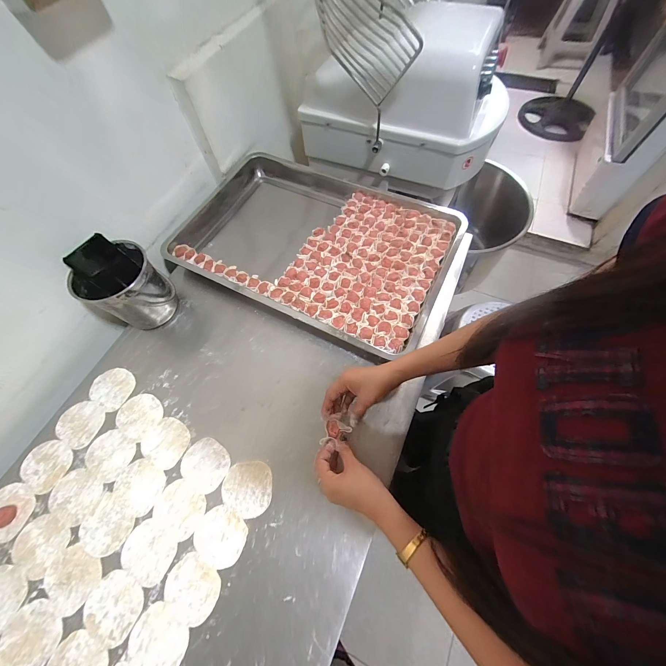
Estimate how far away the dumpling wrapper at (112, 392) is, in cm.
54.6
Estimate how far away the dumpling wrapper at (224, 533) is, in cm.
43.2
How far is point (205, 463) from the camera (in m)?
0.48
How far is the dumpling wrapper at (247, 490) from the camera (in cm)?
45.8
